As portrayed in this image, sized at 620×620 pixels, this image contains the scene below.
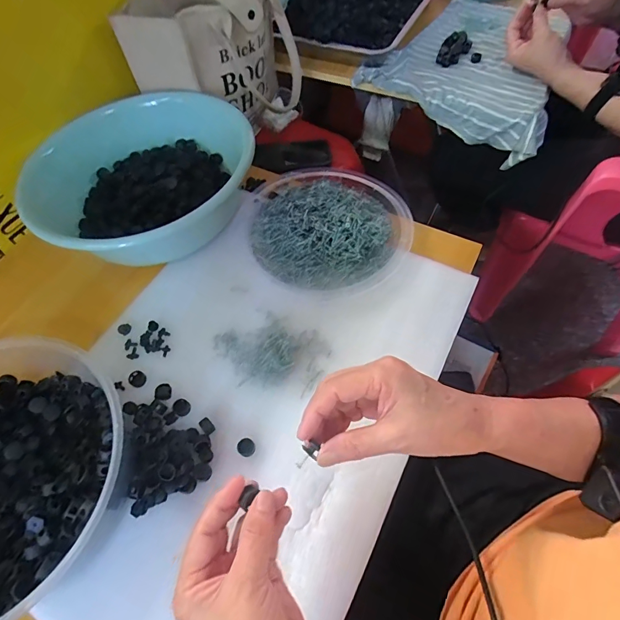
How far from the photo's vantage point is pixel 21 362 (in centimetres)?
41.0

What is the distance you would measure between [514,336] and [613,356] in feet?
0.745

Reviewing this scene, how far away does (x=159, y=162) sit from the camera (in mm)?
595

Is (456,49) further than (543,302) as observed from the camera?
No

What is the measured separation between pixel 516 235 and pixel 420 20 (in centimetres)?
47.9

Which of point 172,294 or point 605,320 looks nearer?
point 172,294

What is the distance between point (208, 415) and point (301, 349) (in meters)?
0.129

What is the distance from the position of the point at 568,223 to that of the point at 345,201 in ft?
1.482

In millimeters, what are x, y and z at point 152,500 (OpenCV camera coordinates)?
(-157, 190, 389)

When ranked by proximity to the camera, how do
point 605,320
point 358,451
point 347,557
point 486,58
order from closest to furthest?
point 358,451, point 347,557, point 486,58, point 605,320

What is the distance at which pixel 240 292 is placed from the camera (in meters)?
0.516

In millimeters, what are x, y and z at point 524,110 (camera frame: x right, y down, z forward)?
(332, -309, 605)

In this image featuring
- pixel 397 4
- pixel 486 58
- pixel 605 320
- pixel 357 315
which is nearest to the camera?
pixel 357 315

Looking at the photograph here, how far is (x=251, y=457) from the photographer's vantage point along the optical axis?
1.347 ft

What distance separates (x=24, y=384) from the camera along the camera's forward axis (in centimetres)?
42.2

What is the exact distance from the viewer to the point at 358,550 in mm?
368

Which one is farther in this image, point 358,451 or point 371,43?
point 371,43

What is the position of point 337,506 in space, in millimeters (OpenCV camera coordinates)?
(27, 196, 390)

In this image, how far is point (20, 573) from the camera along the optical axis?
0.311 meters

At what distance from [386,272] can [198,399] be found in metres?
0.281

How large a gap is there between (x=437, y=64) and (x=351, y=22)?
0.551ft

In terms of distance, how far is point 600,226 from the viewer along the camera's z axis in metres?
0.692

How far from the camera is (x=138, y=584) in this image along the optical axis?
359 millimetres
